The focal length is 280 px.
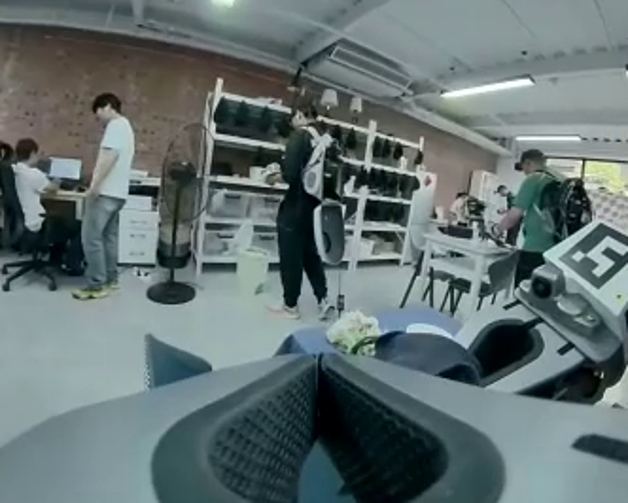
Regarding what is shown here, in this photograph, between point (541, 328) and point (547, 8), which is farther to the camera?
point (547, 8)

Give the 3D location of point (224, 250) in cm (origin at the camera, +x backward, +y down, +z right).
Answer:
(-307.9, 0.0, -98.6)

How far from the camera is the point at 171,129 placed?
2988 millimetres

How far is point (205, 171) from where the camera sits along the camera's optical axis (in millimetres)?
2734

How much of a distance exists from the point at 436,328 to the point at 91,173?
3.560m

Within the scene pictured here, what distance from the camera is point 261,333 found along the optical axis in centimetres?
207.3

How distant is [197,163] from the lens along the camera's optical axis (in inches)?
126.10

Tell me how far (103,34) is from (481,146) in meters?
6.855

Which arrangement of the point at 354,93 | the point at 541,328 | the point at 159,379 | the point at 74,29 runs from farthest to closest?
the point at 354,93 > the point at 74,29 > the point at 159,379 > the point at 541,328

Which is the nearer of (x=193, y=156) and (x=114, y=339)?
(x=114, y=339)

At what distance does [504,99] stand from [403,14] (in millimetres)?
2650

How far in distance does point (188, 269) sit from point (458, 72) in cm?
429.2

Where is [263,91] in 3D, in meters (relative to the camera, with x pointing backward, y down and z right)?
(-3.380, -2.095, -0.671)

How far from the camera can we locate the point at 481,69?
116.87 inches

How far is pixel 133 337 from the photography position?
170.5cm

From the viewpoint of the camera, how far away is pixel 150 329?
182.9 cm

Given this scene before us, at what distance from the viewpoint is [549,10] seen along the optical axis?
61.81 inches

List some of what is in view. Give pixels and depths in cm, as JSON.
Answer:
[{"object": "chair", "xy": [171, 360], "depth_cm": 47.2}]
